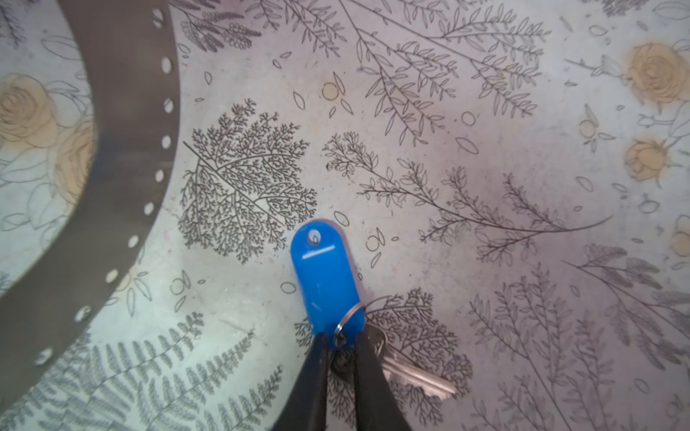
Set the gripper width for the blue tag at (x=317, y=247): how wide is it (mm)? Answer in a sentence.
My estimate is 21 millimetres.

how far is it the silver key at (x=401, y=371) to the blue tag at (x=317, y=247)
[mm] Tell me briefly.
roughly 60 millimetres

